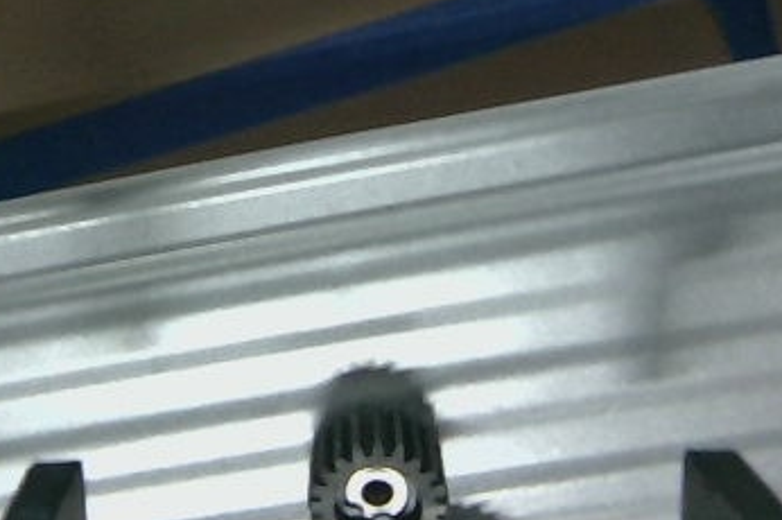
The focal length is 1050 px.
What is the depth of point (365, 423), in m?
0.17
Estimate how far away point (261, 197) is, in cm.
16.3
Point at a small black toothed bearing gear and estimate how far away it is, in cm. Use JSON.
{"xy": [378, 487], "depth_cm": 16.8}
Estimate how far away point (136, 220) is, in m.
0.16
